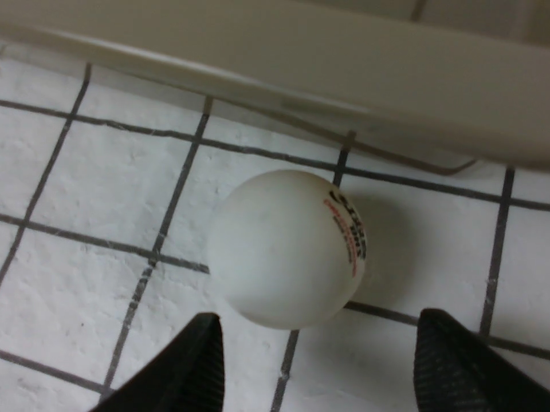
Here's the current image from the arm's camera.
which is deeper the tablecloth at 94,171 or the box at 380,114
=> tablecloth
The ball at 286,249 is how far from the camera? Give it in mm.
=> 113
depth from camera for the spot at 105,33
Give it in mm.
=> 73
